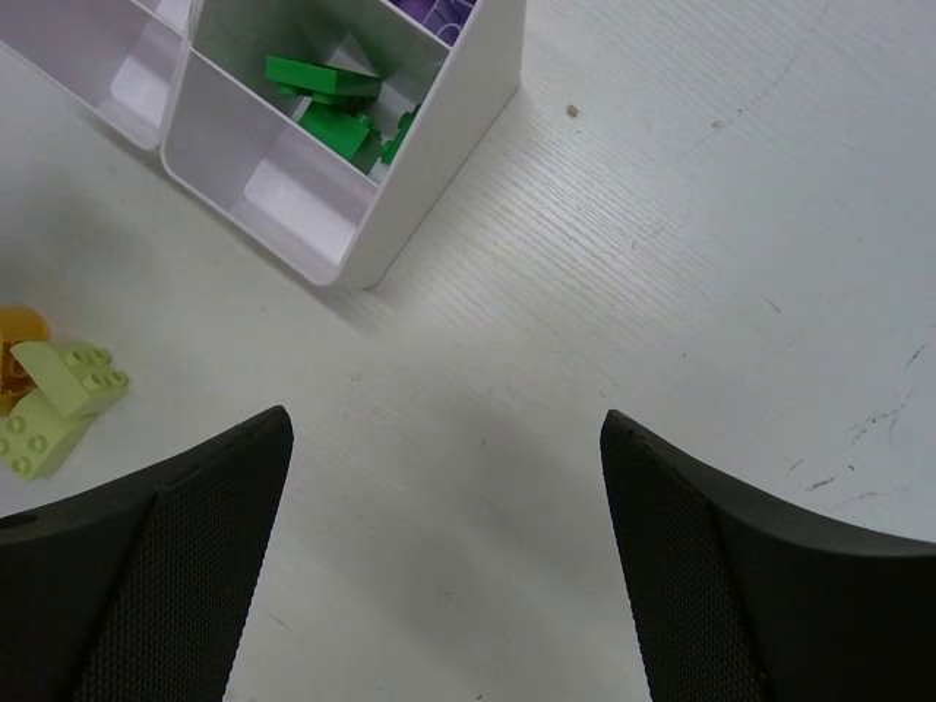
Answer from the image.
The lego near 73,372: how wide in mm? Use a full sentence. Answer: The true width of the lego near 73,372 is 44 mm.
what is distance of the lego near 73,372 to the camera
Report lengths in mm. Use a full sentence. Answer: The estimated depth of the lego near 73,372 from the camera is 299 mm.
